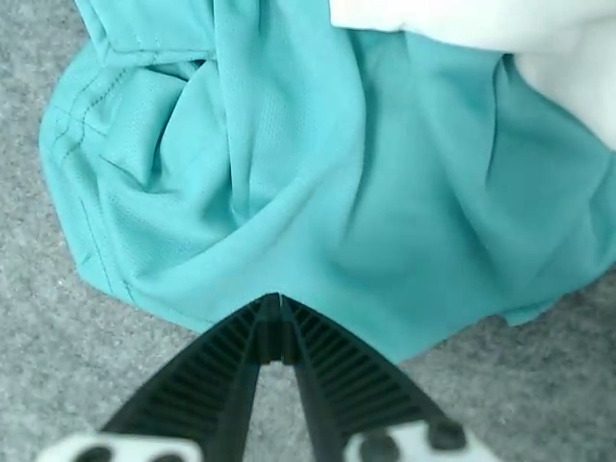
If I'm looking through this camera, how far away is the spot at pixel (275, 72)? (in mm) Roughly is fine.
138 millimetres
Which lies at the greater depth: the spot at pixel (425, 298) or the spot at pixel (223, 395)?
The spot at pixel (425, 298)
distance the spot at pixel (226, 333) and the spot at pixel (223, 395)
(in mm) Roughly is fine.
22 millimetres
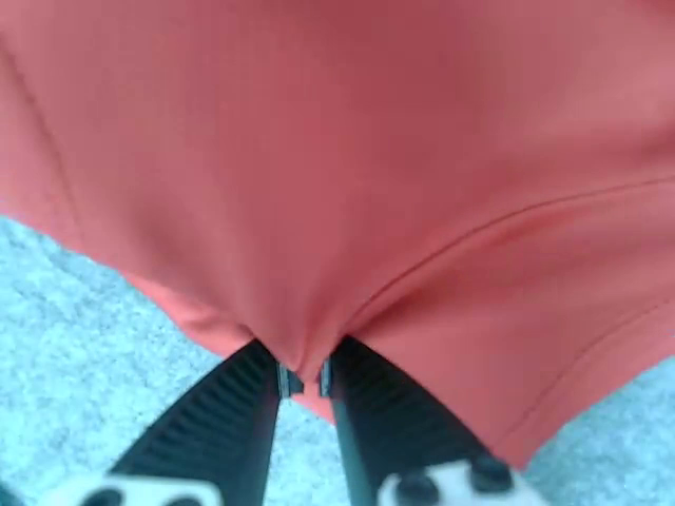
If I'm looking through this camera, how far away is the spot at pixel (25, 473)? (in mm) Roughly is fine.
156 millimetres
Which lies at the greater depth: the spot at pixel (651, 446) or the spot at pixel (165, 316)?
The spot at pixel (651, 446)
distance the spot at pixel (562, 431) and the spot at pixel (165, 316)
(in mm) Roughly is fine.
133 millimetres
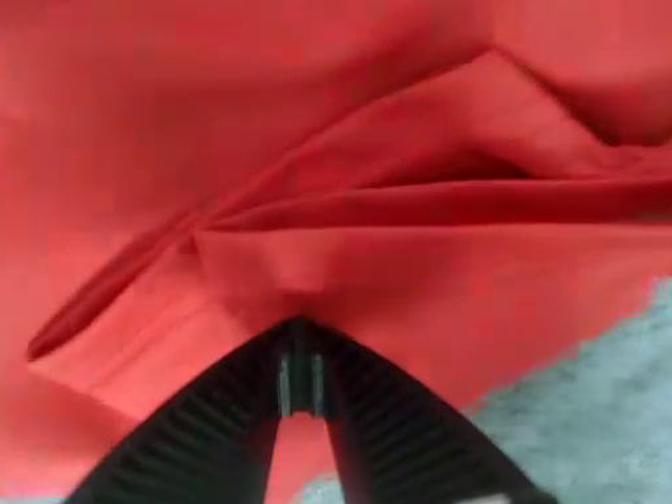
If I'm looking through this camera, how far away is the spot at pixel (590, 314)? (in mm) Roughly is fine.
141 millimetres
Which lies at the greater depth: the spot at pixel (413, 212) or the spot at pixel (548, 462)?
The spot at pixel (548, 462)
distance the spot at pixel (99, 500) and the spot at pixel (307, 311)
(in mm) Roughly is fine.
63 millimetres
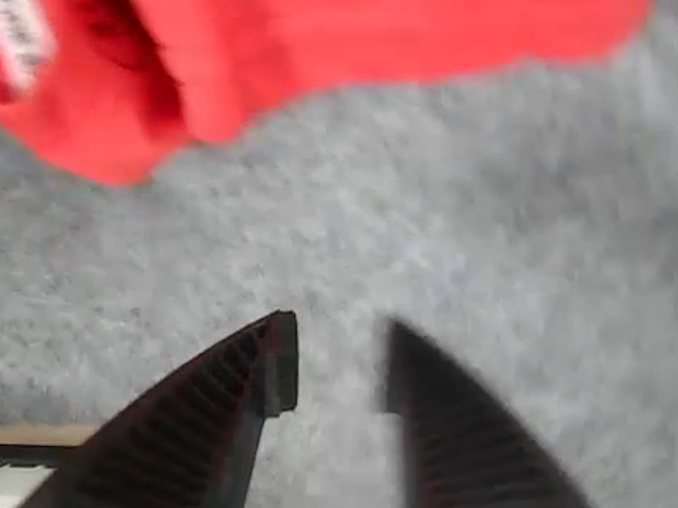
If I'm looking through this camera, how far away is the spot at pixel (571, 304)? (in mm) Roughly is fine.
200 millimetres
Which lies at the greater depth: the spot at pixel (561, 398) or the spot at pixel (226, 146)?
The spot at pixel (561, 398)
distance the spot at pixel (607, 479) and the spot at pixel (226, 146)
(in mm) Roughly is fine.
182 millimetres
